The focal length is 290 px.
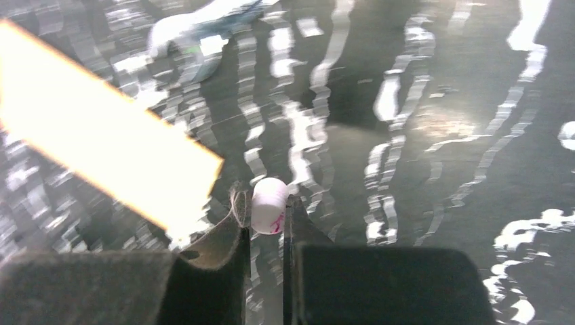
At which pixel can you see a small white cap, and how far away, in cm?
(269,205), 13.2 cm

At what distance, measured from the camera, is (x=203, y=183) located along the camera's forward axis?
0.843ft

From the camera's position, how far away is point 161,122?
0.24 metres

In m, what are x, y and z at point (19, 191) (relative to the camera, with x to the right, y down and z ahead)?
(-0.338, 0.032, 0.366)

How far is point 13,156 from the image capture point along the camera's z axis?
331mm

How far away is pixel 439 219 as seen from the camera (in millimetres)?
207

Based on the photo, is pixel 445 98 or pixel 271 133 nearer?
pixel 445 98

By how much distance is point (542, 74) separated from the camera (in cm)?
15.0

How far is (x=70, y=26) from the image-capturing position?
223mm

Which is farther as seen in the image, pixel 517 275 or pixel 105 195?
pixel 105 195

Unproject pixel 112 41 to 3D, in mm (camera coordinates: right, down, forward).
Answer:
(-132, -93, 219)

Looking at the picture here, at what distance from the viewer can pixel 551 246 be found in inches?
7.55

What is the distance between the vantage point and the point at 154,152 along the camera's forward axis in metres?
0.26

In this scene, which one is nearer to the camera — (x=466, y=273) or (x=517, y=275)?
(x=466, y=273)

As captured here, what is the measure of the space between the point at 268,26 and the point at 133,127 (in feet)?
0.49

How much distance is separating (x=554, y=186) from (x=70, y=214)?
1.525 ft

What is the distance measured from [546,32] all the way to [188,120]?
225 mm

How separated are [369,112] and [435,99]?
38 millimetres
